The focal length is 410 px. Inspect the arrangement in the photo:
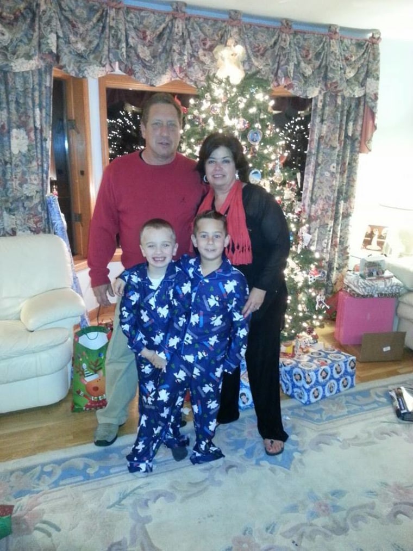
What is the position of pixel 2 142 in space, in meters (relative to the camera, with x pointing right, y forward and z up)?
(-1.45, 2.90, 0.94)

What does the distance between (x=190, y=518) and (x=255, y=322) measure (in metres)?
0.83

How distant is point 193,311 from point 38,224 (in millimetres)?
1930

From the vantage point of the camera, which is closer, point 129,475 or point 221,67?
point 129,475

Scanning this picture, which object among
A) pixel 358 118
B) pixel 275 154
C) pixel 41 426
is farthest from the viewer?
pixel 358 118

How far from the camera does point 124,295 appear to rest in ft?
5.67

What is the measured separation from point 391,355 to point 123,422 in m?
1.96

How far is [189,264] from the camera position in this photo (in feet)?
5.65

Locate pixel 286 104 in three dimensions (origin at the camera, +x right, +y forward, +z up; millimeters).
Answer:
(796, 4055, 1694)

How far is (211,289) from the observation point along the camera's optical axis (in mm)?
1682

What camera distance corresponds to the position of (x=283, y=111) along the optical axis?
4074mm

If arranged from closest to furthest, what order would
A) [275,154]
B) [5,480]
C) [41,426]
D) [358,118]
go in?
[5,480], [41,426], [275,154], [358,118]

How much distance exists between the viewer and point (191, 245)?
1.92 meters

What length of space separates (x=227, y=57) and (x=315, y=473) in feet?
8.44

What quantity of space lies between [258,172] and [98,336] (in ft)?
4.56

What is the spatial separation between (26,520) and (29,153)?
7.73 feet

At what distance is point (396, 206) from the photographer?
11.8 feet

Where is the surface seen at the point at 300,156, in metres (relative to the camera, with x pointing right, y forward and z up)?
(0.96, 4.20, 1.22)

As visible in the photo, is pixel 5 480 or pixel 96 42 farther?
pixel 96 42

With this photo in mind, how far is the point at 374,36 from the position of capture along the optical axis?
360 cm

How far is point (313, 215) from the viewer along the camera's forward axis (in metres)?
3.96

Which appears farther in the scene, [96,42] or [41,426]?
[96,42]

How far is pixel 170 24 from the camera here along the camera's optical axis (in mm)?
3090
